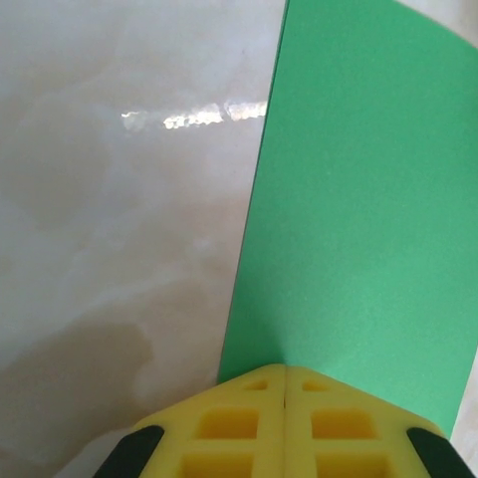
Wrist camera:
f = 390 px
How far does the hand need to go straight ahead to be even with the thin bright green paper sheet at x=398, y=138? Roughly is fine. 2 cm
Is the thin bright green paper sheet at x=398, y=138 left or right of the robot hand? right
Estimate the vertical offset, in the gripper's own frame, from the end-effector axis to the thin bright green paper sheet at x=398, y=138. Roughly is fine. up by 5 cm
